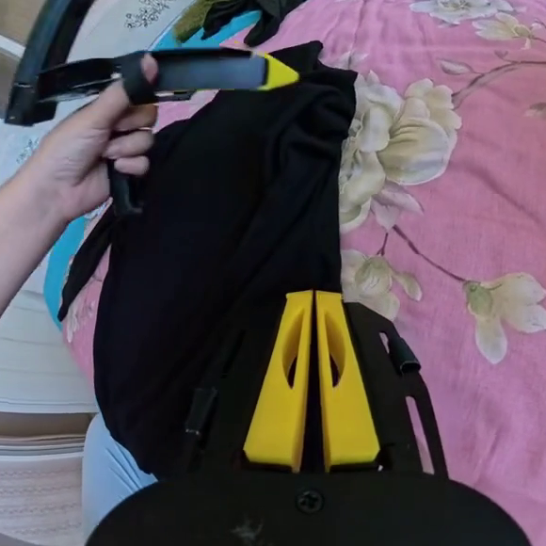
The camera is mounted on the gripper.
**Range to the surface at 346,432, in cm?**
About 5.8 centimeters.

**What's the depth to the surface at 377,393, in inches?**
The surface at 377,393 sits about 2.6 inches away.

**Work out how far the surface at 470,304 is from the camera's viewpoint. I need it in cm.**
10.8 centimeters, roughly.

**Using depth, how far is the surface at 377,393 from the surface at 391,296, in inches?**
~3.3 inches

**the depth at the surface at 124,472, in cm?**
Around 32.3 centimeters.

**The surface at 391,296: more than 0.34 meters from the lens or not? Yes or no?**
No

